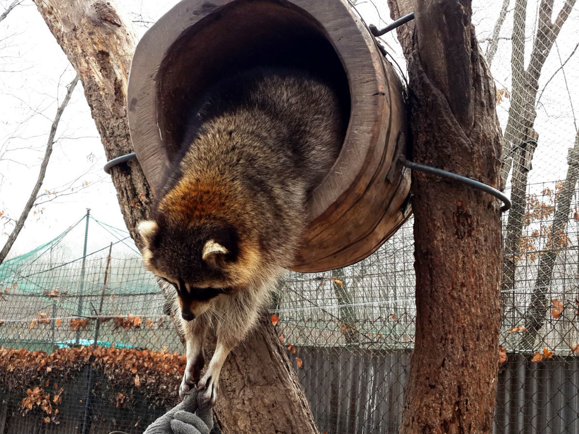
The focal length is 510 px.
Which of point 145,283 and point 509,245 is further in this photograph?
point 145,283

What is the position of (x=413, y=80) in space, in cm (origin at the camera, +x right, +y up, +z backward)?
(50, 55, -207)

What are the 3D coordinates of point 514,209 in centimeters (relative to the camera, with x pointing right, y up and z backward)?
(250, 8, -572)

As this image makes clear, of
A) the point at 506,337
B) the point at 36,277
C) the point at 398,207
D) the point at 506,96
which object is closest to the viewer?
the point at 398,207

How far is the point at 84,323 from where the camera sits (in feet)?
26.2

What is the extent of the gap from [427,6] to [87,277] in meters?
7.75

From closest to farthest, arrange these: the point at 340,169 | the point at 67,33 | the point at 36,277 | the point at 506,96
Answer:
the point at 340,169
the point at 67,33
the point at 506,96
the point at 36,277

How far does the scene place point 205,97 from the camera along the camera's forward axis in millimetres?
2660

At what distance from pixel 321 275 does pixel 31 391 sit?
5230mm

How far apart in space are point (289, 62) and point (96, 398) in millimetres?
6540

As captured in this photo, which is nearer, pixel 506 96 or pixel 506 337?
pixel 506 337

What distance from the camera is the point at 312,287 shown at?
20.4 feet

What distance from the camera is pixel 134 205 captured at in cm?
240

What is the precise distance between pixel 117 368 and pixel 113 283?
4.25 feet

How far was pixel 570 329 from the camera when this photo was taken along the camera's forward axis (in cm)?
505

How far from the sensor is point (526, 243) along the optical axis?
5499 mm

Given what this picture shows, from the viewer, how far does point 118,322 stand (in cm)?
756

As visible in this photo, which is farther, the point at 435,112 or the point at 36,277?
the point at 36,277

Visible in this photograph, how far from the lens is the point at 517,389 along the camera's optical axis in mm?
5291

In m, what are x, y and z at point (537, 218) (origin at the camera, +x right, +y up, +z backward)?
(2.67, -0.02, -5.56)

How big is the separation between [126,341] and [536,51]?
280 inches

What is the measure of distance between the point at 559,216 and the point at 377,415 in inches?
114

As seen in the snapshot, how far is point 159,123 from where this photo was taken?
2.15 meters
